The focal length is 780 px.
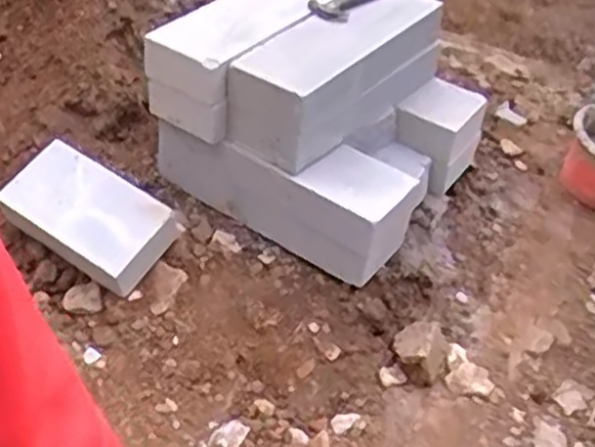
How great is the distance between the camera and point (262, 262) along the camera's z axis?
1754 millimetres

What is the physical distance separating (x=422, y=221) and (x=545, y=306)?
348 mm

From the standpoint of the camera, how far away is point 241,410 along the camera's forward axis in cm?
155.4

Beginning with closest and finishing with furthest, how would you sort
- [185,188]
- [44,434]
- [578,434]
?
[44,434] → [578,434] → [185,188]

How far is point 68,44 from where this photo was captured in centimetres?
178.5

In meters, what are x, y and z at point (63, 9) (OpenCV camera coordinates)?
(-0.541, -0.494, 1.787)

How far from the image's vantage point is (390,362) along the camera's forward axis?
169.5cm

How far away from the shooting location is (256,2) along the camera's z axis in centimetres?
171.4

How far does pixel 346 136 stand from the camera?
1749 mm

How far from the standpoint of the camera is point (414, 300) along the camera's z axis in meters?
1.794

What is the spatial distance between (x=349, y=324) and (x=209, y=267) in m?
0.330

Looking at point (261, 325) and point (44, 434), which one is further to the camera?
point (261, 325)

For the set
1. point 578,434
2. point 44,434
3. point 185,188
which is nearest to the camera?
point 44,434

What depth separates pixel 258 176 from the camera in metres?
1.683

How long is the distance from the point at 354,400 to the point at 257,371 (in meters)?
0.210

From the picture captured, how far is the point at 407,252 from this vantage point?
6.023ft

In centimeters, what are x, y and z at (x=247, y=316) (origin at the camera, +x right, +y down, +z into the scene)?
(-10.7, 20.0, 167.6)

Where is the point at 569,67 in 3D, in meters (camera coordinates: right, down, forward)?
(0.947, -0.545, 2.784)

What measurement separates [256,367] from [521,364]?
599mm

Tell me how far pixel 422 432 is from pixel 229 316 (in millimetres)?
466

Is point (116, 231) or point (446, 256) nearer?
point (116, 231)

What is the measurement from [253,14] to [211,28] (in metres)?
0.102
